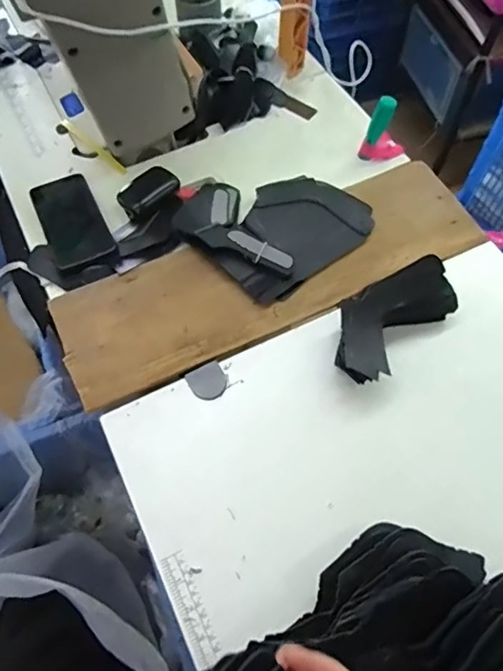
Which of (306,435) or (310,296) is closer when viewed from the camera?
(306,435)

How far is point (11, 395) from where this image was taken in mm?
1004

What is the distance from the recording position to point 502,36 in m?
1.397

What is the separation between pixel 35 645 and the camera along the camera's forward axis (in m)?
0.730

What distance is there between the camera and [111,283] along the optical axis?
0.661 m

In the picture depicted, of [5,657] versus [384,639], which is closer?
[384,639]

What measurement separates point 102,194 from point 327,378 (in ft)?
1.419

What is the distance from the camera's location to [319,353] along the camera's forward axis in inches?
24.47

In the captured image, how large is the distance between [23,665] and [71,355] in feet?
1.553

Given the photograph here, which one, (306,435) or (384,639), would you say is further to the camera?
(306,435)

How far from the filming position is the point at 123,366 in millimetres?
602

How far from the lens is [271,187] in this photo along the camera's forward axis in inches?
29.13

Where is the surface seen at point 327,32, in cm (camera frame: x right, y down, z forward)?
(27.5, -109.3, 188.5)

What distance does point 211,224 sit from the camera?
681mm

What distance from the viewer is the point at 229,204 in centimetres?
72.4

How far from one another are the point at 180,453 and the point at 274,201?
365 mm

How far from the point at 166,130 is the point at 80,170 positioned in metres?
0.145

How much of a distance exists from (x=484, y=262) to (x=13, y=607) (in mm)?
795

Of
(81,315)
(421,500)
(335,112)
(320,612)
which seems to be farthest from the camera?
(335,112)

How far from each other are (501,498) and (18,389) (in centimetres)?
85.3

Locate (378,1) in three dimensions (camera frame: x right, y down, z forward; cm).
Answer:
(43.4, -114.0, 178.5)

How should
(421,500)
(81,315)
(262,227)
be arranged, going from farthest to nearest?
1. (262,227)
2. (81,315)
3. (421,500)

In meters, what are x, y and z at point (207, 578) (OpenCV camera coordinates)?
(-0.043, 0.236, 0.507)
